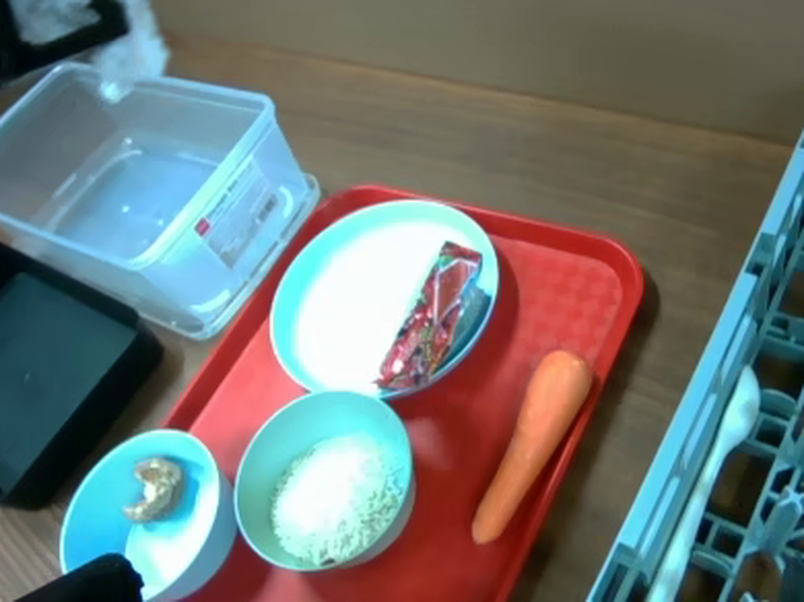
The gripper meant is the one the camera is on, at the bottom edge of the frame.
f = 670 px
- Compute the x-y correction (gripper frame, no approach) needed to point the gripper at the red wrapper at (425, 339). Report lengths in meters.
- Move 0.025 m left and 0.124 m down.
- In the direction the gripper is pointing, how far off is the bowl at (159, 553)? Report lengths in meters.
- The bowl at (159, 553) is 0.289 m ahead.
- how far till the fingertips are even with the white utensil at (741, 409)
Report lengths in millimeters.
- 255 mm.
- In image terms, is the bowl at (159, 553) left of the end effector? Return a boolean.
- true
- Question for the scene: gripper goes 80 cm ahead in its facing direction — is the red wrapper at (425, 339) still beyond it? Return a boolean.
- false
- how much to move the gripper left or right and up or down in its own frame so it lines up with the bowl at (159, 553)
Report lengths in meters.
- You'd move 0.210 m left and 0.255 m down.
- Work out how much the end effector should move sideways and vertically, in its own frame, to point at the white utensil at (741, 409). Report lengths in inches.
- It's 6.2 in right and 4.6 in down.
